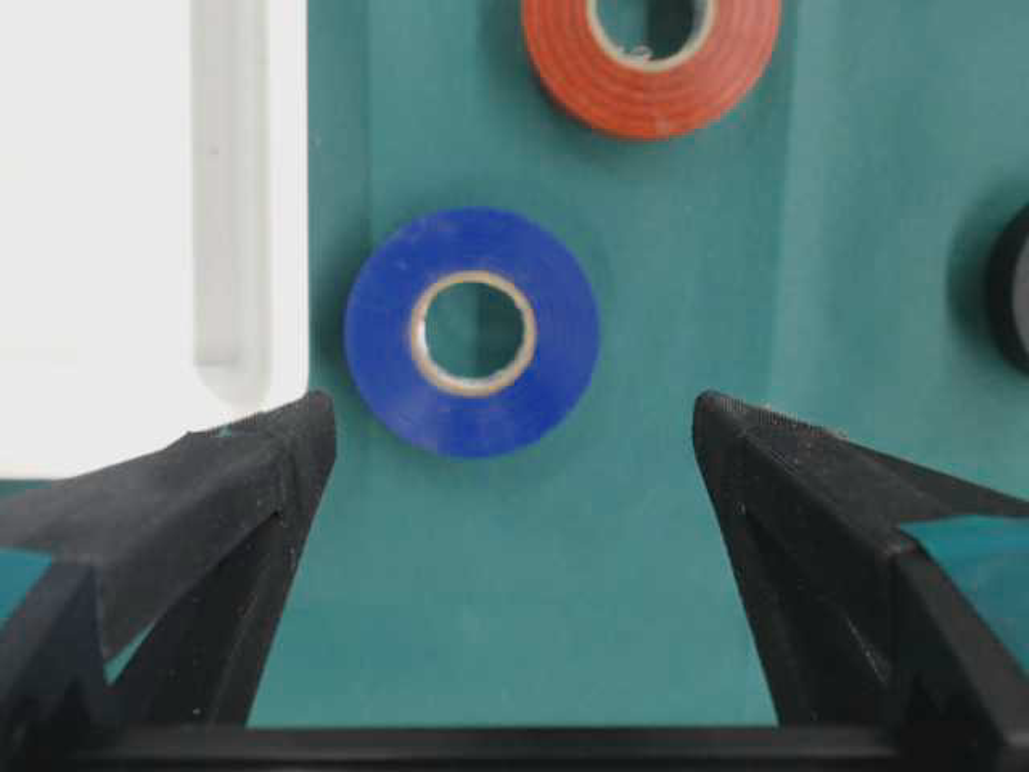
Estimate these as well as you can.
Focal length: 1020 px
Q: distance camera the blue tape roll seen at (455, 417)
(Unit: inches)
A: 11.9
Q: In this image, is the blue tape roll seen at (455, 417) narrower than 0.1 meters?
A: yes
